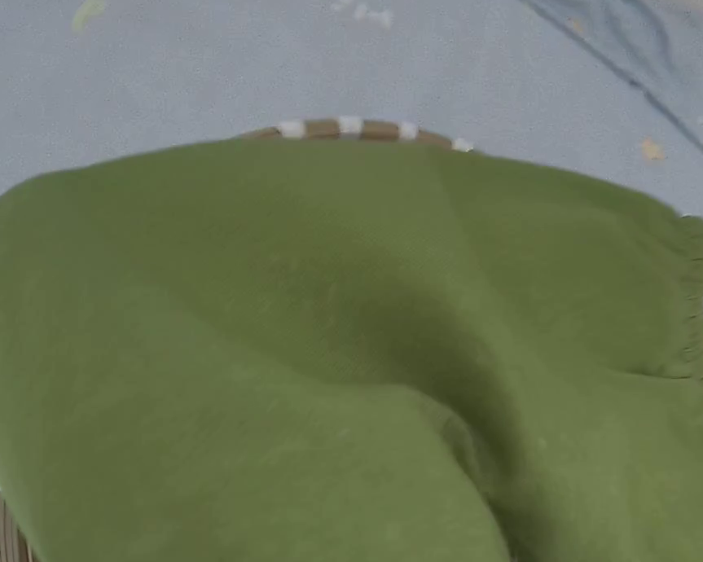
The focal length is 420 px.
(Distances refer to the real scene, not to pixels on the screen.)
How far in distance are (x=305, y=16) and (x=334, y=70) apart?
2.46 inches

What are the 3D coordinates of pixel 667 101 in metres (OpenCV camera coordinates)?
(0.387, -0.257, 0.433)

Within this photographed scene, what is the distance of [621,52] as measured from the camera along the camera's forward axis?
43.1cm

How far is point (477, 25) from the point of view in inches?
14.60

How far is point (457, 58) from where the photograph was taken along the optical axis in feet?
1.105

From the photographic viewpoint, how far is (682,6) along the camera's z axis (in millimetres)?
524

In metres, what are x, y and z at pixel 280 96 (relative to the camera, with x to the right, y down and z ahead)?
(-0.048, -0.115, 0.269)

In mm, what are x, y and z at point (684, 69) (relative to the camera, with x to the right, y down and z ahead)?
(417, -313, 429)

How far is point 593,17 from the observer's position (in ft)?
1.414

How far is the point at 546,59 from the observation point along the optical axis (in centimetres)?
38.5

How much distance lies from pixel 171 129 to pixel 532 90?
0.962 feet

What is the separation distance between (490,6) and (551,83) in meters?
0.115

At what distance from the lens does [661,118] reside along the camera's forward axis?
16.80 inches

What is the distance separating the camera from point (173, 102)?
0.249m

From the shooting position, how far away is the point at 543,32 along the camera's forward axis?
41.0 centimetres

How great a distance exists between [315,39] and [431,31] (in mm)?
109
